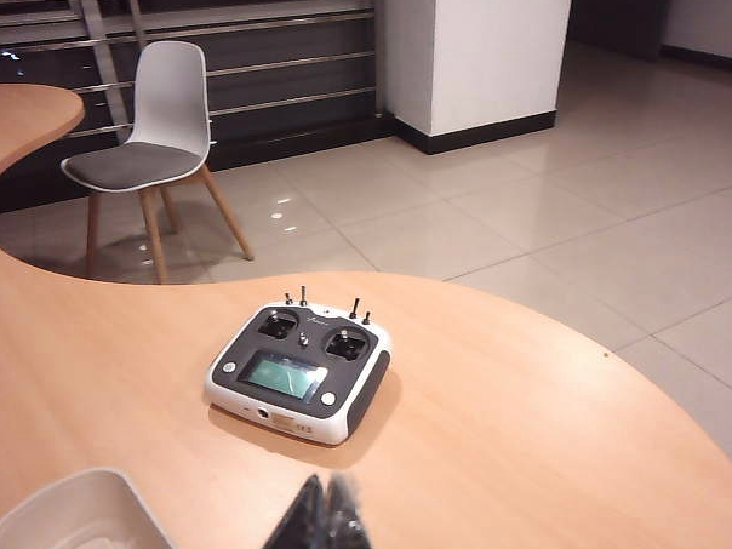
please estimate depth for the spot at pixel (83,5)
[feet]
8.7ft.

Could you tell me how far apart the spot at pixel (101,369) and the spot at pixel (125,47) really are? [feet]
8.8ft.

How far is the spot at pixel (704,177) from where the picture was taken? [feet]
9.6ft.

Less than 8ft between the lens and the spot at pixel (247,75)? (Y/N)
N.

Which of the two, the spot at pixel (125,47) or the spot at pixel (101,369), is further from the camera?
The spot at pixel (125,47).

